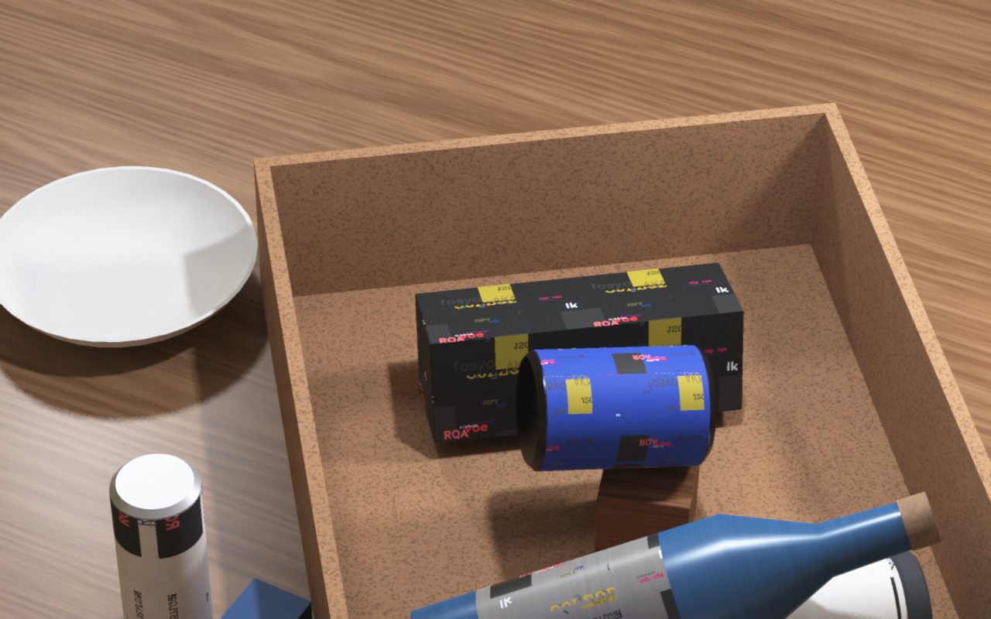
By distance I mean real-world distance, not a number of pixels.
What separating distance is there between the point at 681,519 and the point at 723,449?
4.91 inches

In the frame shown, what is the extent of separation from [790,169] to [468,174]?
227 millimetres

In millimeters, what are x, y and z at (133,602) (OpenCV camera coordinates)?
(-214, 173, 1631)

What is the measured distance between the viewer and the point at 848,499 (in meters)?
1.773

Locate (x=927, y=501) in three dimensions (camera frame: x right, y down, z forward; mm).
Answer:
(243, 108, 1554)

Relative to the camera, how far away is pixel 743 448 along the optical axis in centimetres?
180.8

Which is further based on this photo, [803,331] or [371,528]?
[803,331]

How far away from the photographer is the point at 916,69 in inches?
83.79

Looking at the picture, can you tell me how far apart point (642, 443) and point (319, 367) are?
0.290m

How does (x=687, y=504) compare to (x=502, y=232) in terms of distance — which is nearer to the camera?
(x=687, y=504)

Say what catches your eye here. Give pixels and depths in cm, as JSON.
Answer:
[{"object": "bowl", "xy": [123, 255], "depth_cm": 194.6}, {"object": "box", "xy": [565, 315], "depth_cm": 177.9}]

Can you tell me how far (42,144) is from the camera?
6.716ft

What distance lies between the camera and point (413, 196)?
6.152 ft

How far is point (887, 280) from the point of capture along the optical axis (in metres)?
1.776

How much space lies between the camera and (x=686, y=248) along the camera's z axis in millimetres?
1948

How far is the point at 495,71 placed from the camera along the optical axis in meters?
2.121

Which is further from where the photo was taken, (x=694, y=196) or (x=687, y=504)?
(x=694, y=196)

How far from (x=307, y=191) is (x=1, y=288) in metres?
0.221
